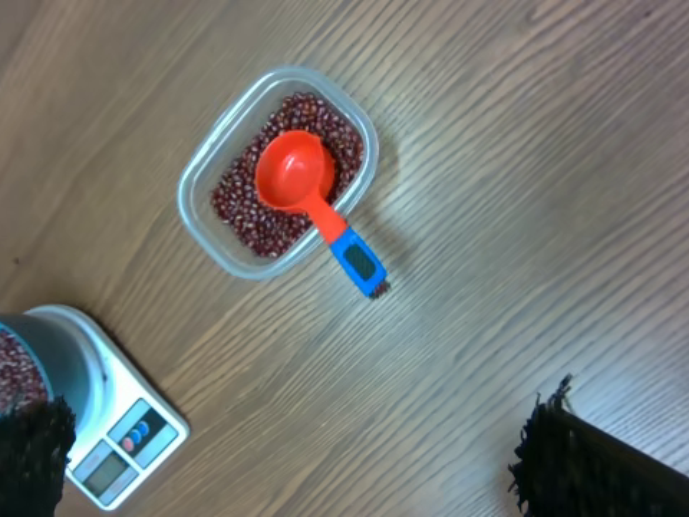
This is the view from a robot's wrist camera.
**Is the gap between the fingertips and the scoop smaller than 16 centimetres?
A) No
B) Yes**
A) No

